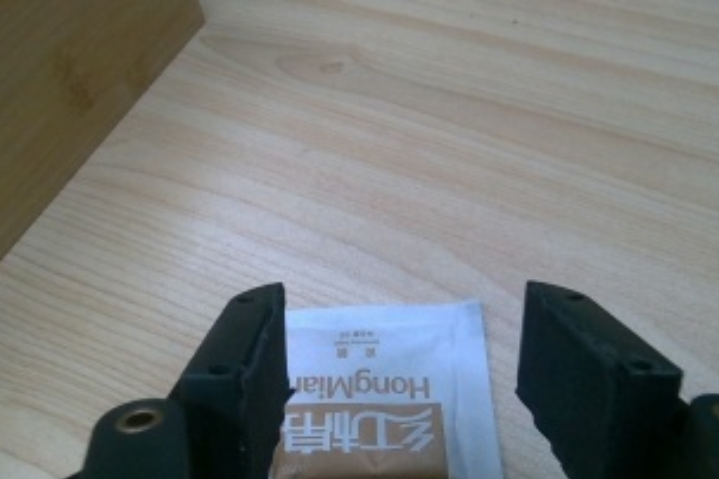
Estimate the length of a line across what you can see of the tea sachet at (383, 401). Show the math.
Physical size ~ 4.7 cm
Edges: (382, 307), (384, 476)
Apparent size = sqrt((384 - 382)**2 + (476 - 307)**2) = 169 px
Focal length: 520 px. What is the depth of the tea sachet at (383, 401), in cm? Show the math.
Distance from the camera = focal length * physical size / apparent size = 520 * 4.7 / 169 = 14.5 cm
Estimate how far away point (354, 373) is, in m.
0.140
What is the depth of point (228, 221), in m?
0.172
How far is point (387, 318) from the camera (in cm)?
14.9
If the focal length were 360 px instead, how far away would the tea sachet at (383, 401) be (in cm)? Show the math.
Distance from the camera = focal length * physical size / apparent size = 360 * 4.7 / 169 = 10.0 cm
